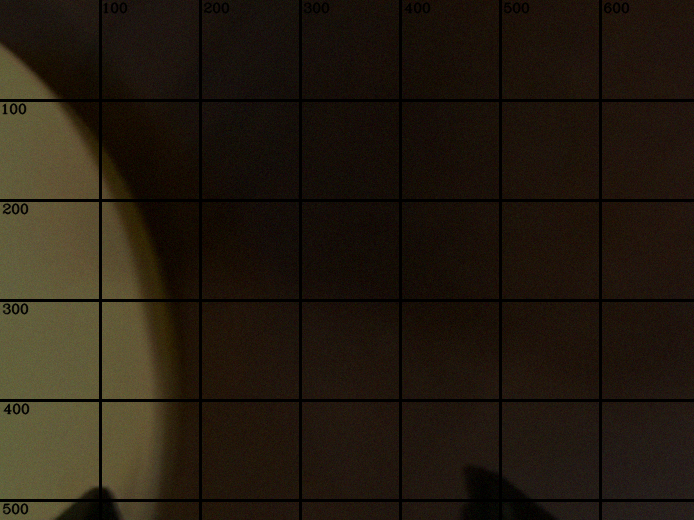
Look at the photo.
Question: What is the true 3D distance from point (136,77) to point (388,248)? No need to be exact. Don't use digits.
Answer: Eight centimetres

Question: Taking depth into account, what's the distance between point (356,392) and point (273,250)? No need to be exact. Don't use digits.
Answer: Four centimetres

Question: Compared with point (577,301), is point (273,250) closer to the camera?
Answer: No

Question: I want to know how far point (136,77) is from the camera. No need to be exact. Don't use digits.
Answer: Sixteen centimetres

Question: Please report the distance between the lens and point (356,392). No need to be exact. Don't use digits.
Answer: Fourteen centimetres

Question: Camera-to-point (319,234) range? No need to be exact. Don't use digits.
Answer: Fourteen centimetres

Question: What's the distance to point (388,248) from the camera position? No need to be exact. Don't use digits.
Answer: Fourteen centimetres

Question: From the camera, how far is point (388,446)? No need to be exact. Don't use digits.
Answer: Fourteen centimetres

